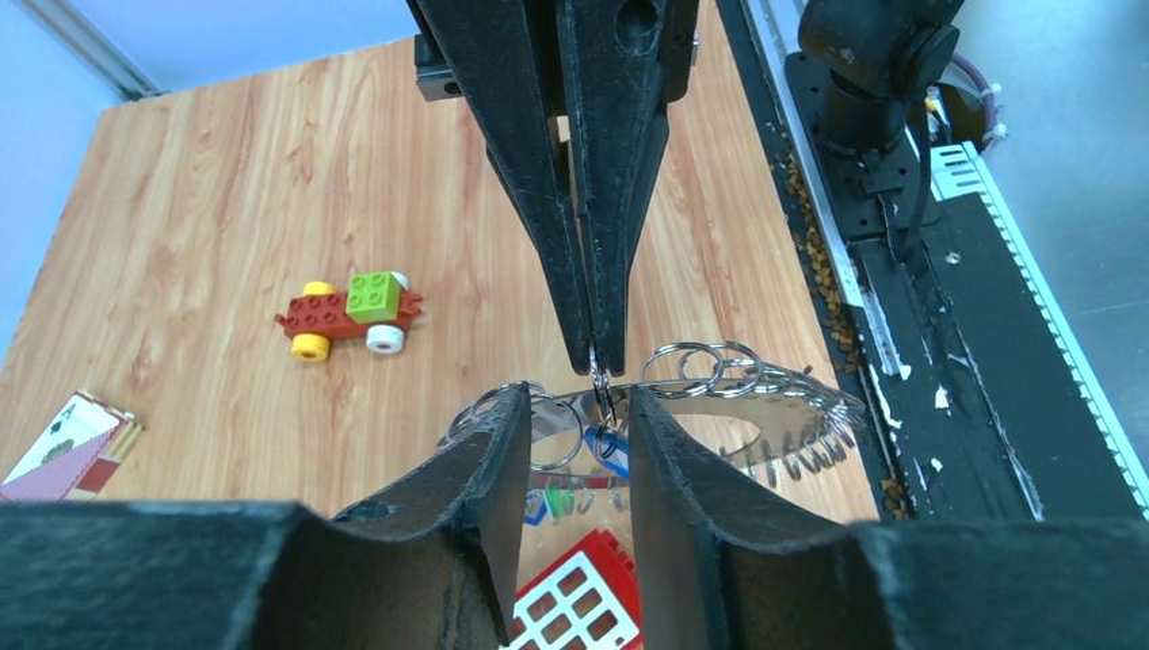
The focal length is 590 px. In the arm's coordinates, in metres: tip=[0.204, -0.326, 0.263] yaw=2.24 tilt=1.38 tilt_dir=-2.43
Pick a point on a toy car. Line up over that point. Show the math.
Toy car: at (369, 312)
Where the gripper would land: (592, 420)
Error right in the image ≈ -0.206 m
Error up in the image ≈ 0.158 m
Image right, in the arm's axes = (cos(yaw), sin(yaw)) = (cos(2.24), sin(2.24)) = (-0.620, 0.784)
Image up, in the arm's axes = (-sin(yaw), cos(yaw)) = (-0.784, -0.620)
Move = error right · image right + error up · image up = -0.206 · (-0.620, 0.784) + 0.158 · (-0.784, -0.620) = (0.004, -0.259) m
Goal = tip + move = (0.204, -0.326) + (0.004, -0.259) = (0.208, -0.585) m
Length of the move = √(0.004² + (-0.259)²) = 0.259 m
Already lined up (within 0.02 m)? 0.259 ≥ 0.02, so no
